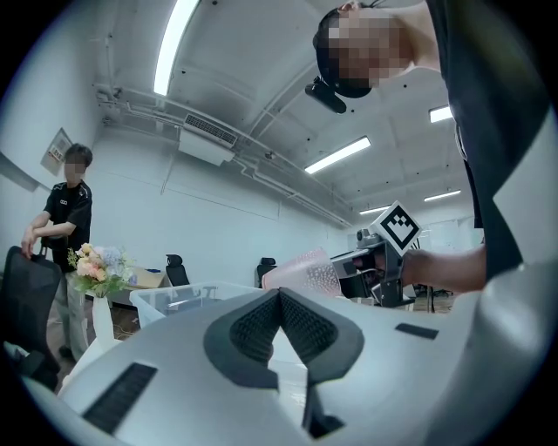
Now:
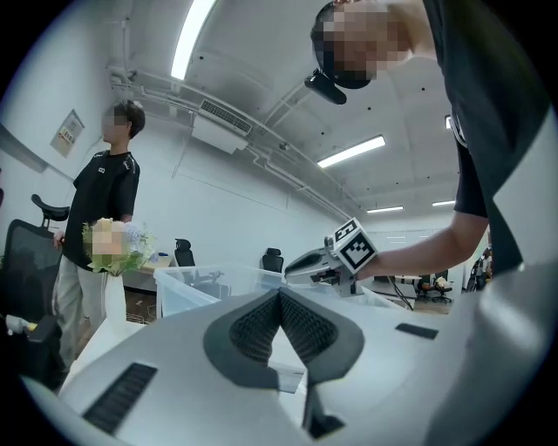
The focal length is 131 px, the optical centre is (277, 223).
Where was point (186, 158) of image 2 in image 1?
[173, 173]
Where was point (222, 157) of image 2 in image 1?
[210, 169]
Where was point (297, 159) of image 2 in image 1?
[285, 167]
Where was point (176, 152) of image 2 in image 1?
[164, 167]
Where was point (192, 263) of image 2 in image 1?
[184, 279]
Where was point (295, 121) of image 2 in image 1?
[279, 130]
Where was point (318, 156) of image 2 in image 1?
[305, 162]
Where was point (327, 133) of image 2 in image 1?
[312, 139]
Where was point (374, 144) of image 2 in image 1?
[359, 145]
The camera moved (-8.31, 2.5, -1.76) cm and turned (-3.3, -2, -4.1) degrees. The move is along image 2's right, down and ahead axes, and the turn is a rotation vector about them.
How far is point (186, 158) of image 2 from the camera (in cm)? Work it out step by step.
Same point in image 1: (173, 173)
Lens distortion: too large to triangulate
Depth ≈ 199.6 cm
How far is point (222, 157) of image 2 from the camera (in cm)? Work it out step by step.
Same point in image 1: (210, 169)
Lens distortion: too large to triangulate
Depth ≈ 244.2 cm
